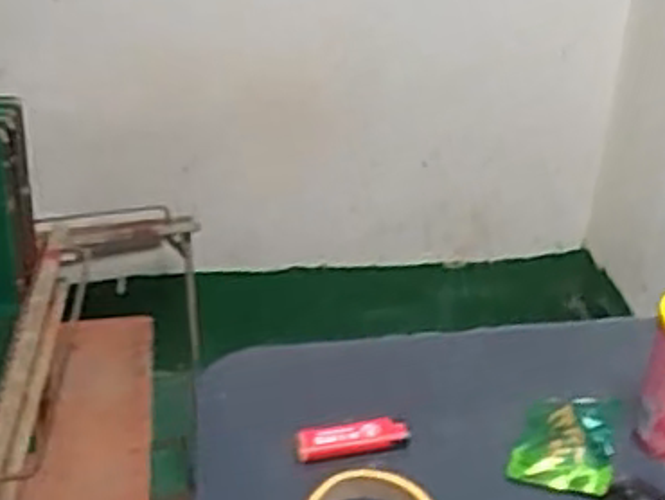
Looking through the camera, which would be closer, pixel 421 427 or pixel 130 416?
pixel 421 427

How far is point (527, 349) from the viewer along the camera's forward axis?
850 mm

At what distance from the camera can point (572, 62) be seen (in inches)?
73.16

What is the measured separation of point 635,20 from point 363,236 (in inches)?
27.43

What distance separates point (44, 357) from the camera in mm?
1151

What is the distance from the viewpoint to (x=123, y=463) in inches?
49.63

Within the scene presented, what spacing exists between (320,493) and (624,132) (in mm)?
1357

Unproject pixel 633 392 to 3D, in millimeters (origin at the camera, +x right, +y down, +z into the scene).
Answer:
(238, 113, 789)

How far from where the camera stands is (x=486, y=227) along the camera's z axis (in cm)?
205.2

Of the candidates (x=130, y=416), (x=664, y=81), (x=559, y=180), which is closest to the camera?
(x=130, y=416)

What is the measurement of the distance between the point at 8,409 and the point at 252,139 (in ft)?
3.581

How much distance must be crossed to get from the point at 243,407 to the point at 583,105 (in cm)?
129.1

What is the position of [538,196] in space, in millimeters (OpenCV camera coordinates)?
(415, -105, 2005)

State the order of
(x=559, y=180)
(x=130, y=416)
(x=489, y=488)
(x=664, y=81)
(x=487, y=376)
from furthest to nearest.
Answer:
(x=559, y=180) → (x=664, y=81) → (x=130, y=416) → (x=487, y=376) → (x=489, y=488)

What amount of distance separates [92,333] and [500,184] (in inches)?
36.26

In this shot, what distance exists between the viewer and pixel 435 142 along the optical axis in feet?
6.471

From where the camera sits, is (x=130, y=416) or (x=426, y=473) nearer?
(x=426, y=473)

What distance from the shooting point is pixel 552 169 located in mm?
1980

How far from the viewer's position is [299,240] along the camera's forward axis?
209.5 cm

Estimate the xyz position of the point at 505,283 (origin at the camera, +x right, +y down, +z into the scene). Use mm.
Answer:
(348, 67, 2011)

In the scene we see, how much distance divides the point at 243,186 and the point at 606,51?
77.5cm

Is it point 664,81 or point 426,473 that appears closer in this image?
point 426,473

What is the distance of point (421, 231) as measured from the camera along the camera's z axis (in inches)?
81.37
